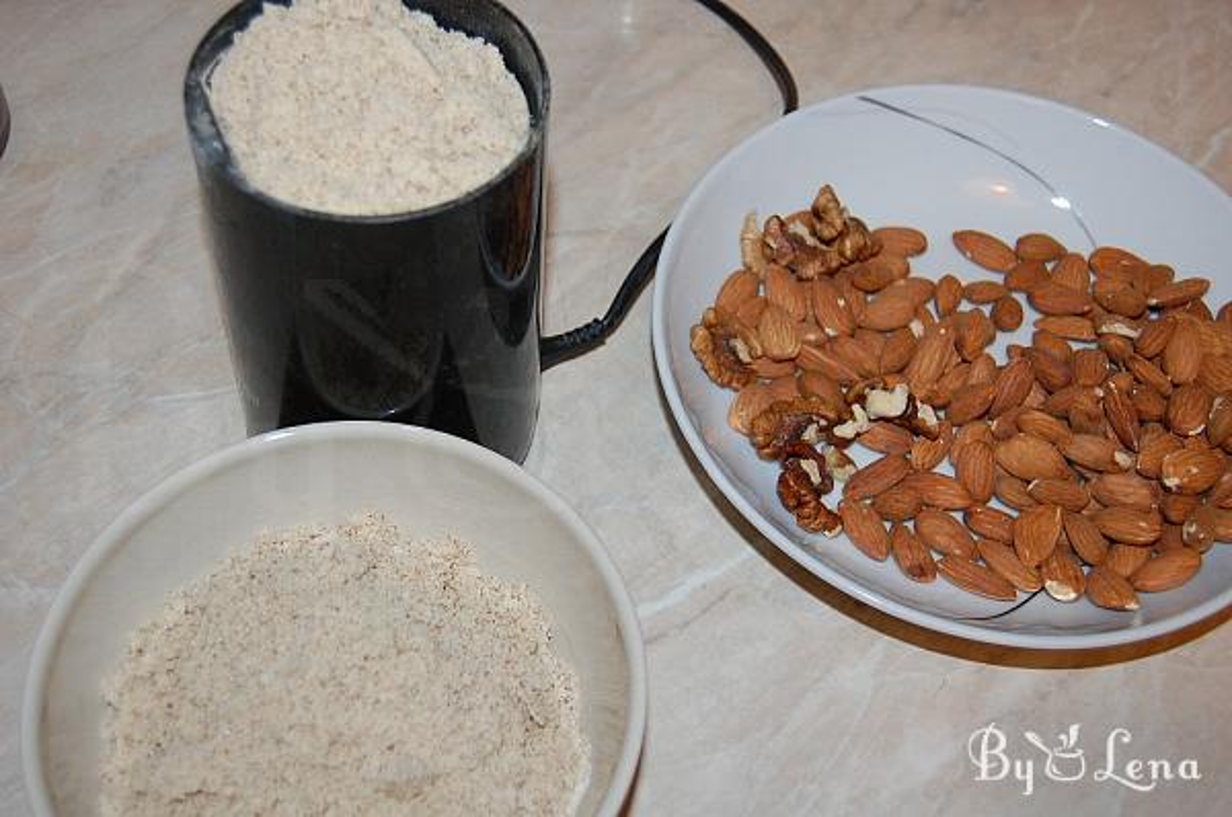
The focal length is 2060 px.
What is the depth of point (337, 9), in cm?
52.0
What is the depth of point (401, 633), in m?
0.525
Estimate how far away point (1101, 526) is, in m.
0.599
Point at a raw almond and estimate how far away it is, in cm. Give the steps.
Location: (1031, 458)
Opposite edges: (996, 448), (1068, 469)
Span in pixels = sqrt((1068 - 996)^2 + (469 - 448)^2) = 75 px
Actual span ≈ 2.2 cm
Distance = focal length * actual span / span in pixels = 2060 * 2.2 / 75 = 60.4 cm
